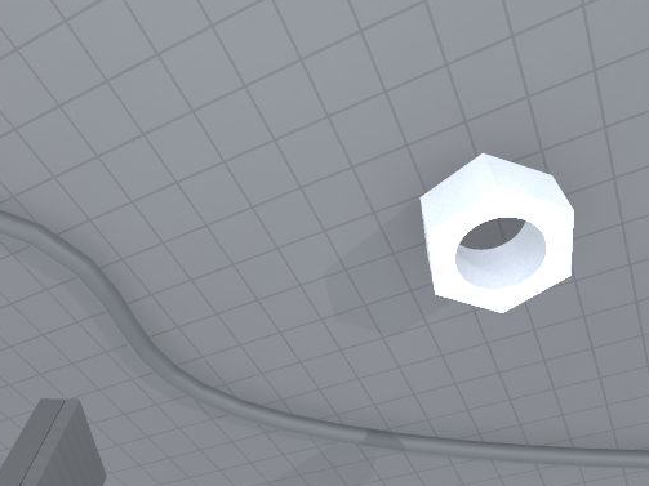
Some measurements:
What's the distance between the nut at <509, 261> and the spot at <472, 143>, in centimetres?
2.6 centimetres

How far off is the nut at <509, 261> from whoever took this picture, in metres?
0.113 metres

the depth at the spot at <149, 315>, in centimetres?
13.4 centimetres

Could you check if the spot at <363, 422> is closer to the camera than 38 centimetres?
Yes

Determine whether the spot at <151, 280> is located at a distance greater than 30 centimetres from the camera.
No

